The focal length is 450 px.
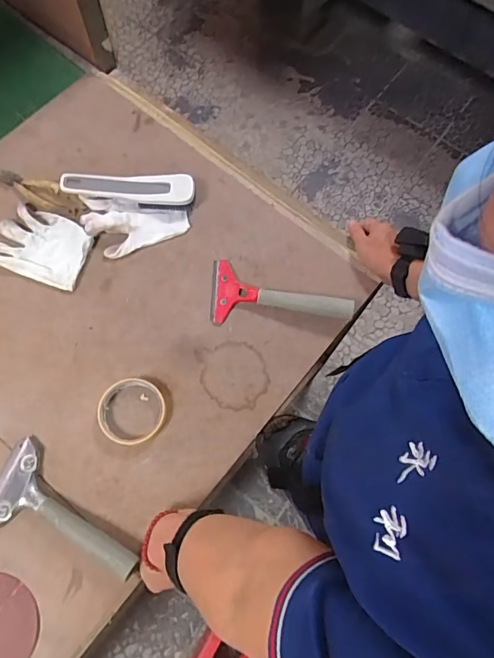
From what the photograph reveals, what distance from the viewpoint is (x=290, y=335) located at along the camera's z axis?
667 mm

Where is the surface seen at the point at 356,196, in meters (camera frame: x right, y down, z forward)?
(0.409, -0.496, 1.685)

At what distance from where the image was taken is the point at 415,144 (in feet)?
5.779

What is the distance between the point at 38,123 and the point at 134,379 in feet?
1.557

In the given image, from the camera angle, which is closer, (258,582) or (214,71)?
(258,582)

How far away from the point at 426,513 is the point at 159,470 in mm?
453

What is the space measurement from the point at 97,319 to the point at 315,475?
0.380 meters

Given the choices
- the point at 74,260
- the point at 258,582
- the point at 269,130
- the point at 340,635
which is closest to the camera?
the point at 340,635

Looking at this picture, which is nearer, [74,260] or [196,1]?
[74,260]

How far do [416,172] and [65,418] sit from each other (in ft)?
5.221

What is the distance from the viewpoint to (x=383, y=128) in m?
1.787

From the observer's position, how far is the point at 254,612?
30.6cm

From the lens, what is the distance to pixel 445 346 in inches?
4.79

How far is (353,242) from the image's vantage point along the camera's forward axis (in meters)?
0.705

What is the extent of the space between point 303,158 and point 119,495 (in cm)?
147.0

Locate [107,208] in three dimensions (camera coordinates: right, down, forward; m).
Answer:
(-0.216, -0.187, 0.698)

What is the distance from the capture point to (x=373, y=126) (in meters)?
1.789

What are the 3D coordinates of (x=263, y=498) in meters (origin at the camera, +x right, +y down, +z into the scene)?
(0.048, 0.498, 1.330)

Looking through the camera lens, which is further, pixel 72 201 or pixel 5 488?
pixel 72 201

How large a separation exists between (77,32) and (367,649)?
3.253ft

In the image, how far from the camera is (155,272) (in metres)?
0.684

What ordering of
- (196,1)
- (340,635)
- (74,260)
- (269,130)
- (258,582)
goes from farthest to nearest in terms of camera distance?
(196,1)
(269,130)
(74,260)
(258,582)
(340,635)

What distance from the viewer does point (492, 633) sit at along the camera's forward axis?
15.0 cm
